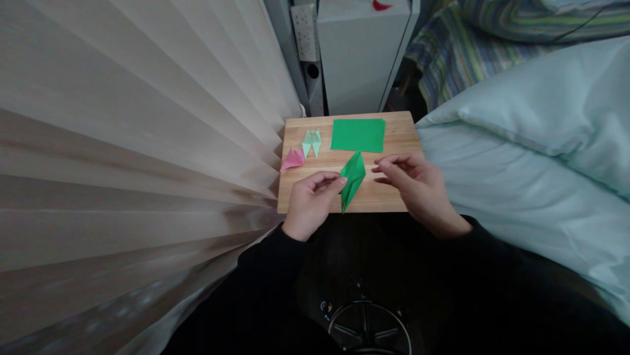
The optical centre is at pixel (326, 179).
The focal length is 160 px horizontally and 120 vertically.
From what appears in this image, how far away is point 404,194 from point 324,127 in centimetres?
41.0

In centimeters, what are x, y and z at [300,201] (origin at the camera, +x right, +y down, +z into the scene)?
(-3.4, 3.8, 20.4)

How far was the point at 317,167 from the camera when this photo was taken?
1.446ft

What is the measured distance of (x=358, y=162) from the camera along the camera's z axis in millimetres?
225

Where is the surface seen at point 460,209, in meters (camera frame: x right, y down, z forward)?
(0.302, 0.091, 0.354)

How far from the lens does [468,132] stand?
373 millimetres

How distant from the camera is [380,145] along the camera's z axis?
44.8 cm

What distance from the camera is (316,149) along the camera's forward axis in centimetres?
46.3

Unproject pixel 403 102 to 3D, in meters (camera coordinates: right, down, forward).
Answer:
(0.536, -0.717, 1.099)

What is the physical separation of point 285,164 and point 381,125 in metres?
0.322

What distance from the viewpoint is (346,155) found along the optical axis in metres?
0.447

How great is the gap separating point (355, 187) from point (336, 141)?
0.942 feet

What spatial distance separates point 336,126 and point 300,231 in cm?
43.2

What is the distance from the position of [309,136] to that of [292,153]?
9.8 centimetres

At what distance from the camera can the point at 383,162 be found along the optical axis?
21.3 centimetres

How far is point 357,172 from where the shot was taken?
229mm

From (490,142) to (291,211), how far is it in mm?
456

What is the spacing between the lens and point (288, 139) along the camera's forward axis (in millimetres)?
492
